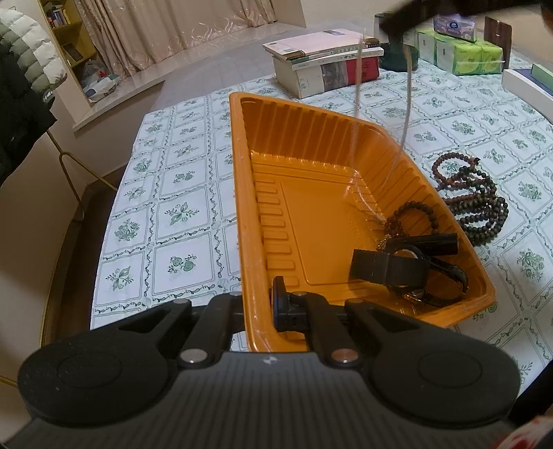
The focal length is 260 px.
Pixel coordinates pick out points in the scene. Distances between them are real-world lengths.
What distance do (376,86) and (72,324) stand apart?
1.488 metres

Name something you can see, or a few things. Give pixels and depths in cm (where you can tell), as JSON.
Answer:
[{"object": "black watch", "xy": [398, 268], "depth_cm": 16.9}, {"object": "thin pale chain", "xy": [408, 98]}, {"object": "orange tray", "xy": [310, 145], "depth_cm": 30.6}, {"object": "small beaded bracelet", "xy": [414, 216]}, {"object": "tabletop", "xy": [180, 213], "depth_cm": 35.9}]

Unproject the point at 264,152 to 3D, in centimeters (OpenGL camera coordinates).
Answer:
(-0.7, 7.9, -29.7)

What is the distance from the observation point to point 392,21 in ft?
0.360

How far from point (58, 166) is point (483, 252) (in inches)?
68.96

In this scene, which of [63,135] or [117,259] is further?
[63,135]

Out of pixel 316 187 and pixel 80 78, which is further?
pixel 80 78

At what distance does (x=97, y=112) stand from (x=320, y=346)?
1648mm

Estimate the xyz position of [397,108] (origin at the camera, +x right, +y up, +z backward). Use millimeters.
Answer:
(243, 210, -415)

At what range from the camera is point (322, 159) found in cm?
31.9

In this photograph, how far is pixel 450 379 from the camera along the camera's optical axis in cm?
3.9

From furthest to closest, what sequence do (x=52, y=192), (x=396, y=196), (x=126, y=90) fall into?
(x=126, y=90) → (x=52, y=192) → (x=396, y=196)

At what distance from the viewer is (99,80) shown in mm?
1381

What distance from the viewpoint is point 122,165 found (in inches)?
57.39

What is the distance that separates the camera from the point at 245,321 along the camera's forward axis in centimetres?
10.3

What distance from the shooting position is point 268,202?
246 millimetres

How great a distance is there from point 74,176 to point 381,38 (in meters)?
1.714

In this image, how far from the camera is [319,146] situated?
308mm
